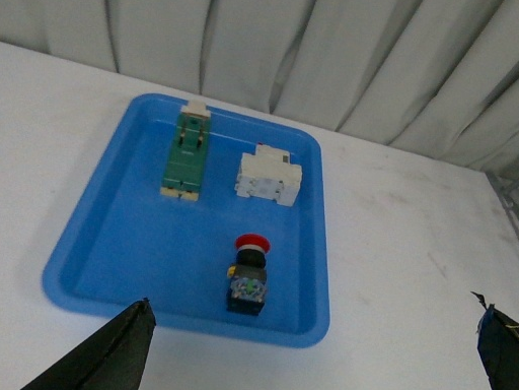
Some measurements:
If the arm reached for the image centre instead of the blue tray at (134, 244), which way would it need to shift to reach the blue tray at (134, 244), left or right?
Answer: Left.
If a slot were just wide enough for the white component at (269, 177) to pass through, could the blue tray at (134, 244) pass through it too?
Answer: No.
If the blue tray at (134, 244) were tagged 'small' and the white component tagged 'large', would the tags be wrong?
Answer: Yes.
